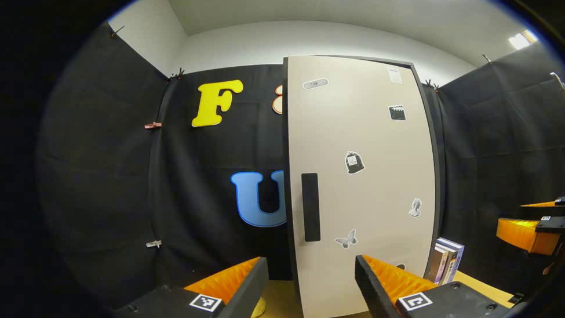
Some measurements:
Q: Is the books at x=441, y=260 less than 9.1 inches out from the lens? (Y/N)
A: N.
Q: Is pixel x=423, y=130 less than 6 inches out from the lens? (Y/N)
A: N.
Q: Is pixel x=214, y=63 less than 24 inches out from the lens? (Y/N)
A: N.
